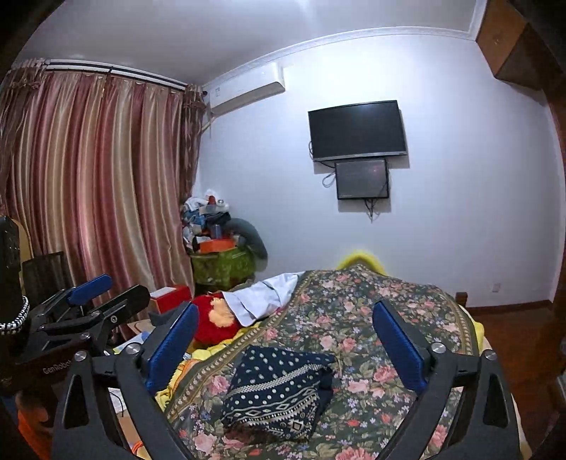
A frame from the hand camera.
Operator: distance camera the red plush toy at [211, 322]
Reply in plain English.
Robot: From where the picture was taken, the red plush toy at [211, 322] is about 740mm away.
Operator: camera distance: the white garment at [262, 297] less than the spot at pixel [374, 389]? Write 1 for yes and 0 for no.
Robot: 0
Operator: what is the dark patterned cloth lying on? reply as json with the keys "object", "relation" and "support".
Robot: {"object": "dark patterned cloth", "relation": "on", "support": "bed"}
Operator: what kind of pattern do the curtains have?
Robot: the curtains have vertical stripes.
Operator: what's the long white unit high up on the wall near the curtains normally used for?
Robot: cooling the room
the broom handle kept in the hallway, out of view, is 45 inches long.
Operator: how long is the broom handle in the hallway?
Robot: the broom handle is 45 inches long.
